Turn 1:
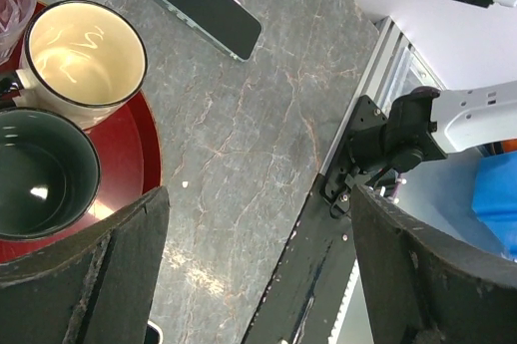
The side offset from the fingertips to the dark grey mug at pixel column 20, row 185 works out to 19.7 centimetres to the left.
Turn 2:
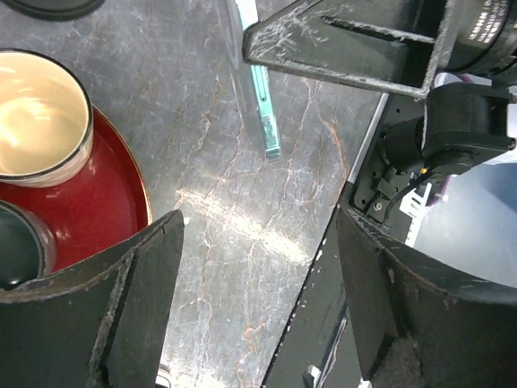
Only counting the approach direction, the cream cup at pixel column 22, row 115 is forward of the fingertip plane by 14.4 centimetres.
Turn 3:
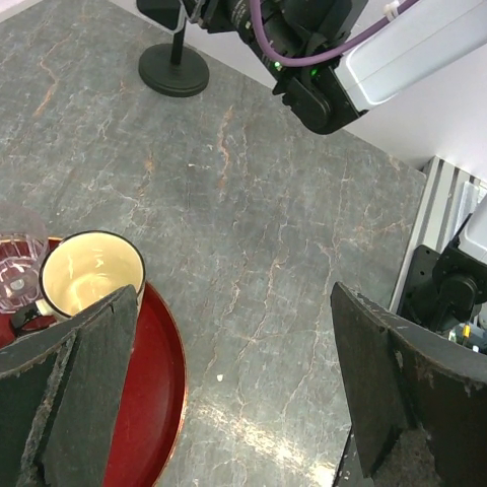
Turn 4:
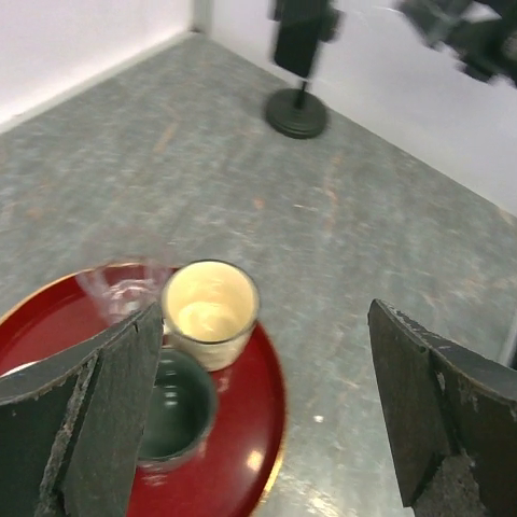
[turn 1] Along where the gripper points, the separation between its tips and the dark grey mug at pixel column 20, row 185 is 9.5 centimetres.
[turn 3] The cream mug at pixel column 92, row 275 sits 37.7 centimetres from the camera.
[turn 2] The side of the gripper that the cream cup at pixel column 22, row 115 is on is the left.
